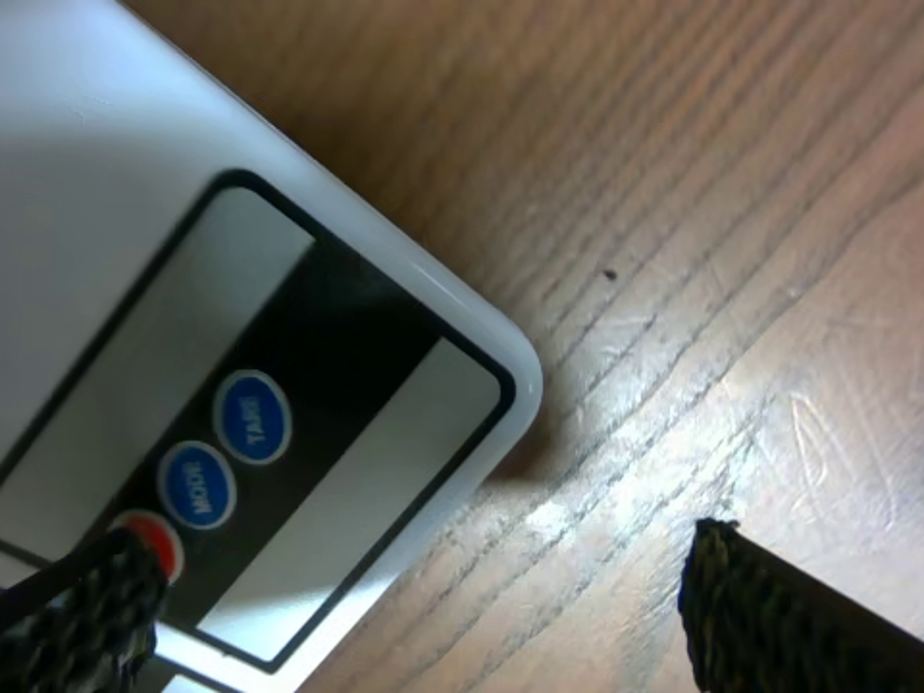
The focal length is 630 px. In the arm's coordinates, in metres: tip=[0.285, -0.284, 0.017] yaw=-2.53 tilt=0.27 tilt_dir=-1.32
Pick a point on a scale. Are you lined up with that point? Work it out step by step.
Scale: pixel (166, 349)
Going straight down, the gripper lands at: (414, 536)
Error right in the image ≈ -0.036 m
Error up in the image ≈ 0.034 m
Image right, in the arm's axes = (cos(yaw), sin(yaw)) = (cos(-2.53), sin(-2.53)) = (-0.819, -0.574)
Image up, in the arm's axes = (-sin(yaw), cos(yaw)) = (0.574, -0.819)
Move = error right × image right + error up × image up = -0.036 × (-0.819, -0.574) + 0.034 × (0.574, -0.819) = (0.049, -0.007) m
New position = tip + move = (0.285, -0.284) + (0.049, -0.007) = (0.334, -0.291) m
Length of the move = √(0.049² + (-0.007)²) = 0.049 m
Lined up (within 0.02 m)? 0.049 ≥ 0.02, so no
